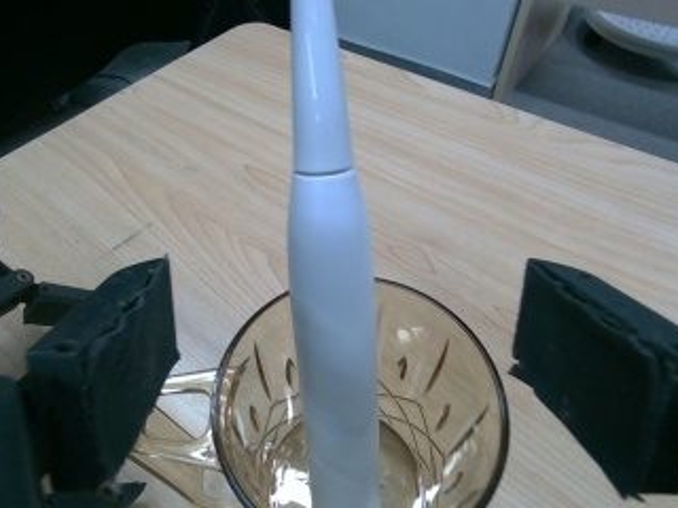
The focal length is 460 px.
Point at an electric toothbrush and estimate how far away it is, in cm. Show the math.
Pixel: (331, 276)
Edges: (290, 256), (370, 252)
Size in the image = √((370 - 290)² + (256 - 252)²) = 80 px
True size ≈ 2.1 cm
Depth = focal length · true size / size in the image = 460 · 2.1 / 80 = 12.1 cm
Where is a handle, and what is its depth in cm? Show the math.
Pixel: (357, 422)
Edges: (288, 257), (370, 251)
Size in the image = √((370 - 288)² + (257 - 251)²) = 82 px
True size ≈ 2.2 cm
Depth = focal length · true size / size in the image = 460 · 2.2 / 82 = 12.3 cm
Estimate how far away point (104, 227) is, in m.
0.297
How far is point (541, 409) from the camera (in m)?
0.215
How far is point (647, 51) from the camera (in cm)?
135.8
